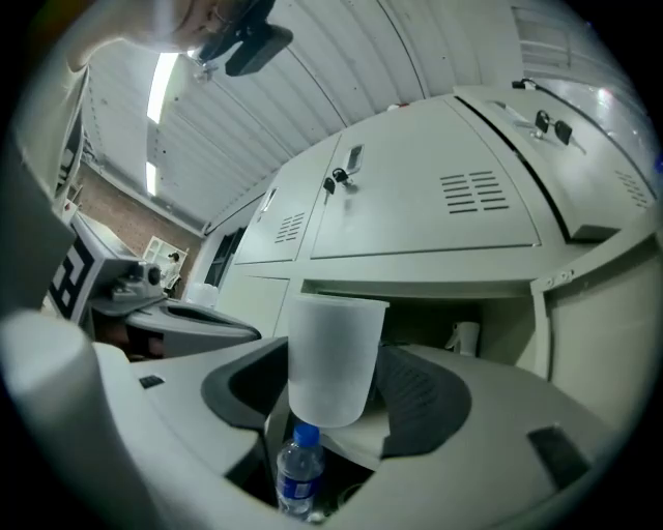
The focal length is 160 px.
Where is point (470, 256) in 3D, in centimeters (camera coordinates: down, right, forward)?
(-0.6, 12.1, 11.0)

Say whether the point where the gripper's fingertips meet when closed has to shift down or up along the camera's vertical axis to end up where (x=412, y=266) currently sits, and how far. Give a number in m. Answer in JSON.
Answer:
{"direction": "up", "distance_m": 0.050}

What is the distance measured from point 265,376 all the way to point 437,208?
0.20 m

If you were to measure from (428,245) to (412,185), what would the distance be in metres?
0.09

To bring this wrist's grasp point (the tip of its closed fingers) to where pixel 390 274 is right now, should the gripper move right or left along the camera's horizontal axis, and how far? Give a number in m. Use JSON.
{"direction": "right", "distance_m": 0.064}

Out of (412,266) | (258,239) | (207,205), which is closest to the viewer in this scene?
(412,266)

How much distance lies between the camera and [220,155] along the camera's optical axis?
5.043 feet

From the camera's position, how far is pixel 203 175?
6.105ft

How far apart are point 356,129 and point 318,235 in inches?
13.51

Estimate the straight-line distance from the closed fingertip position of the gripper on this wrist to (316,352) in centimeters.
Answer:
3.6

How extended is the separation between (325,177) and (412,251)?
9.81 inches

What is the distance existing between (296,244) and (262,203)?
31.5 cm

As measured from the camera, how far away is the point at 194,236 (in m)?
3.35

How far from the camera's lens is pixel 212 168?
1731mm

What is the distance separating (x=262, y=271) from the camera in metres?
0.28

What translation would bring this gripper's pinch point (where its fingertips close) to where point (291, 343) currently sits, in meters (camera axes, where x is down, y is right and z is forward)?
(-0.007, -0.016, -0.024)

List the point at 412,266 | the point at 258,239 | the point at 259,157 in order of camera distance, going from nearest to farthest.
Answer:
the point at 412,266
the point at 258,239
the point at 259,157

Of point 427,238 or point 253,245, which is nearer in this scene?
point 427,238

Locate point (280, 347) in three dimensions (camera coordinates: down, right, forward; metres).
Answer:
(0.047, -0.029, 0.078)

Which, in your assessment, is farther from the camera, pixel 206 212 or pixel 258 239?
pixel 206 212

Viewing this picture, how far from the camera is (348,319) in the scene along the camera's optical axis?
7.2cm

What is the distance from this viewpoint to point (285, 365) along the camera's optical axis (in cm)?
8.1

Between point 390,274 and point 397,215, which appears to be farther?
point 397,215

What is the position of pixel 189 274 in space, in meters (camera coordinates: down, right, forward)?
(0.304, -3.719, 3.223)

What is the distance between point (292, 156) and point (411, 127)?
1740 millimetres

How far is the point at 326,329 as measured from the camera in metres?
0.07

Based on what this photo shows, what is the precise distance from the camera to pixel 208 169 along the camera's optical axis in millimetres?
1746
